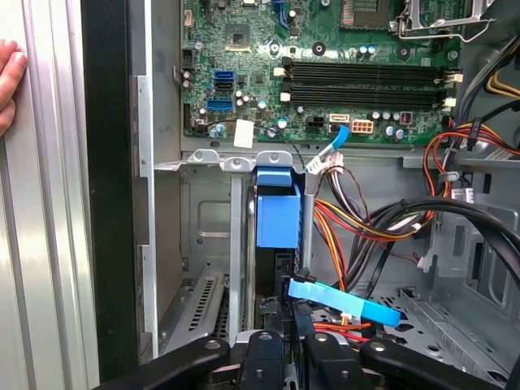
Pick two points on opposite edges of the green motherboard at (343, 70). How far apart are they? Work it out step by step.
Actual span ~ 22.3 cm
Edges: (183, 69), (434, 72)
Span in pixels = sqrt((434 - 183)**2 + (72 - 69)**2) = 251 px
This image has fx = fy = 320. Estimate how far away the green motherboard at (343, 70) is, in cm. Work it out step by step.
Distance = focal length * actual span / span in pixels = 320 * 22.3 / 251 = 28.4 cm
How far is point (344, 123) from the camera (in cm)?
29.1
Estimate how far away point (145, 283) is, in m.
0.155
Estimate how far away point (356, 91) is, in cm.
28.6
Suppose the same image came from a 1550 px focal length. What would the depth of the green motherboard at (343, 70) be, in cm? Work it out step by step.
Distance = focal length * actual span / span in pixels = 1550 * 22.3 / 251 = 137.7 cm
